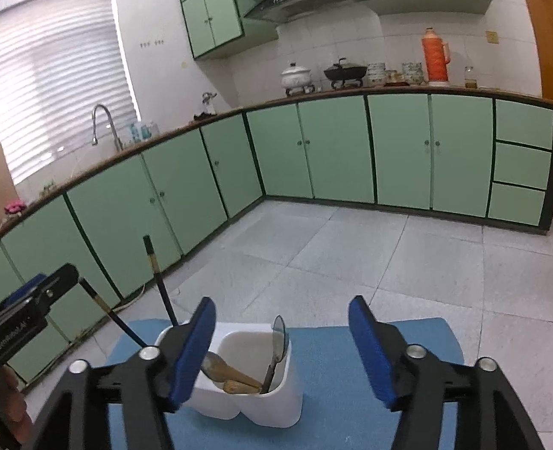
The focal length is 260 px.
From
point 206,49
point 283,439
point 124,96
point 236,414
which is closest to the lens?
point 283,439

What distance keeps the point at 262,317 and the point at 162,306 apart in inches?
23.86

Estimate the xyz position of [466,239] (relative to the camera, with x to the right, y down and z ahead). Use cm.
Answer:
(106.3, 7.2, 119.1)

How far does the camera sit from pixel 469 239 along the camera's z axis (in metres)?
1.180

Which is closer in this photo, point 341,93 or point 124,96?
point 341,93

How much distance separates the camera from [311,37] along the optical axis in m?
1.772

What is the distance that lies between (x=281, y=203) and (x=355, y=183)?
67.0 cm

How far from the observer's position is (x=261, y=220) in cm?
193.1

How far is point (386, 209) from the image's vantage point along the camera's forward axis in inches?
64.57

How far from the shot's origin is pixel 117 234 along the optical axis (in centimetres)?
125.8

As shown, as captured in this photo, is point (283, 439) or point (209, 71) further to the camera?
point (209, 71)

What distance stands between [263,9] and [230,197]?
57.65 inches

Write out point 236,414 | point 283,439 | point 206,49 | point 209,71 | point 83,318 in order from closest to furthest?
point 283,439
point 236,414
point 83,318
point 206,49
point 209,71

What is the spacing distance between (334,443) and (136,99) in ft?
7.423

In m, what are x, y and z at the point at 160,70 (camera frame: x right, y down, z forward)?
(-0.990, -1.318, 1.789)

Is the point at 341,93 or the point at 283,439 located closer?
the point at 283,439

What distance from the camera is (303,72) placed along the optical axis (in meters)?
1.705

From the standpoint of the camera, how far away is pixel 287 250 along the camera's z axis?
1.524 m

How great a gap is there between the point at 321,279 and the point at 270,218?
0.803 metres

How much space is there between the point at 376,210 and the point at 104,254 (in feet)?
5.606

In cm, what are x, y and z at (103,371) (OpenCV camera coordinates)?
(-5.8, 4.8, 6.3)

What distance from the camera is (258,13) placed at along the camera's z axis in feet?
4.758

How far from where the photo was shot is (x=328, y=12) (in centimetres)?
156.1
